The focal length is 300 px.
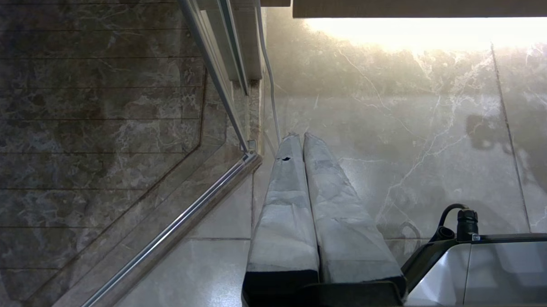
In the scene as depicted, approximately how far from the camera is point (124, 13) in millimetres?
711

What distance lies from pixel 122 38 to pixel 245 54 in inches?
13.60

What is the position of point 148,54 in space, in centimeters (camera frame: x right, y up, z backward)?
(-29.0, 22.8, -68.5)

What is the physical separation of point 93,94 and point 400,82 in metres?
0.70

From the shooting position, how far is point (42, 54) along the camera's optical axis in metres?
0.68

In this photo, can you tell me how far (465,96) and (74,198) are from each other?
0.87 m

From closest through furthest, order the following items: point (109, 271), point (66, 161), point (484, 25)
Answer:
point (109, 271)
point (66, 161)
point (484, 25)

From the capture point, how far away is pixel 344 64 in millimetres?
703

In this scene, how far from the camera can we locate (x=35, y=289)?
54.7 cm

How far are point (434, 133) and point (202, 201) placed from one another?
1.710 feet

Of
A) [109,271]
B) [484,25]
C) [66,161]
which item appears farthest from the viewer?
[484,25]

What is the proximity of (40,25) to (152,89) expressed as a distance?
12.79 inches

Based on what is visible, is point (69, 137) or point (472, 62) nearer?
point (69, 137)

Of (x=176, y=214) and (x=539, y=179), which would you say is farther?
(x=539, y=179)

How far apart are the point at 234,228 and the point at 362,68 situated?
0.47m

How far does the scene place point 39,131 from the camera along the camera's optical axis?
0.63 m

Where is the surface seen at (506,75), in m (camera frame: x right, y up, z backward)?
(0.546, 0.183, -0.695)

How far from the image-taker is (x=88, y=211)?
1.895 feet

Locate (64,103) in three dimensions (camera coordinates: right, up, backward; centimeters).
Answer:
(-45.8, 10.9, -64.7)

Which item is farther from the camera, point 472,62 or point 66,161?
point 472,62

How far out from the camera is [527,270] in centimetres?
36.1

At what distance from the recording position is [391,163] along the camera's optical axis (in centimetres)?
63.7

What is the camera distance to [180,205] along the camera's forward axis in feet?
1.86
